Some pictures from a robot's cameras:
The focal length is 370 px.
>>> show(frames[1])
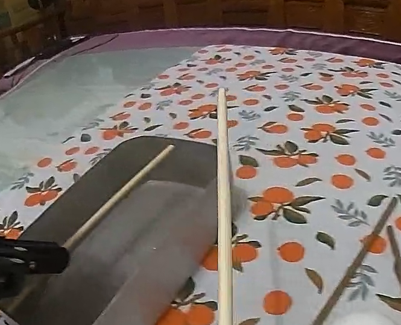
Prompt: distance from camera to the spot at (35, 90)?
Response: 833 millimeters

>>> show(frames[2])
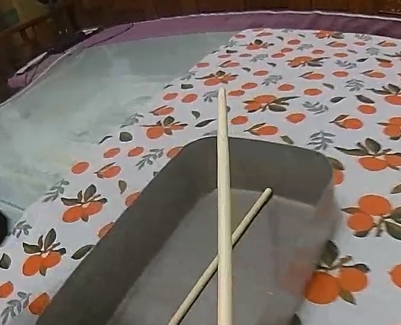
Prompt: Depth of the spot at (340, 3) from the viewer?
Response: 1149 millimeters

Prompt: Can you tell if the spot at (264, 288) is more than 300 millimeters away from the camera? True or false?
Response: false

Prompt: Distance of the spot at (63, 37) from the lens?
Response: 1822 millimeters

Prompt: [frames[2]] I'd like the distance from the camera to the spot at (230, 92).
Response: 491 millimeters

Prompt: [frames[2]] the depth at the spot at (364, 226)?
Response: 256 millimeters

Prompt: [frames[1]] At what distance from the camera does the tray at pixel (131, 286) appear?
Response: 212 millimeters

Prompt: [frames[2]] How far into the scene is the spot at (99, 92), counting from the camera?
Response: 650 millimeters

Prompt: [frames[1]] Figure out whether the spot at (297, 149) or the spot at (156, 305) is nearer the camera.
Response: the spot at (156, 305)

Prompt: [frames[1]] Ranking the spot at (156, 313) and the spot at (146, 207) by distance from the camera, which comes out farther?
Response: the spot at (146, 207)

